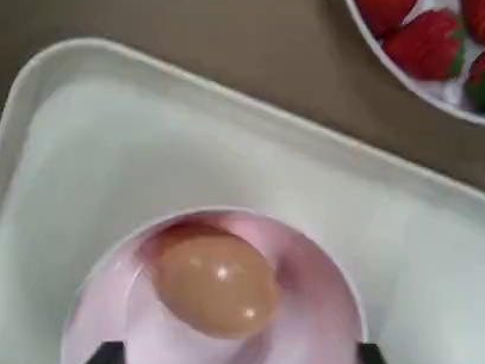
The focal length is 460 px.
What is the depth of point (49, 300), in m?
0.208
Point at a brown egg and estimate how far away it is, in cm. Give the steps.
Pixel: (213, 279)
Edge pixels: (154, 261), (276, 305)
Size in the image = √((276 - 154)² + (305 - 261)²) = 130 px
Actual size ≈ 4.9 cm
Distance from the camera = focal length · actual size / size in the image = 460 · 4.9 / 130 = 17.3 cm
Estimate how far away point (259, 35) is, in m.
0.211
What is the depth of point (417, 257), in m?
0.234
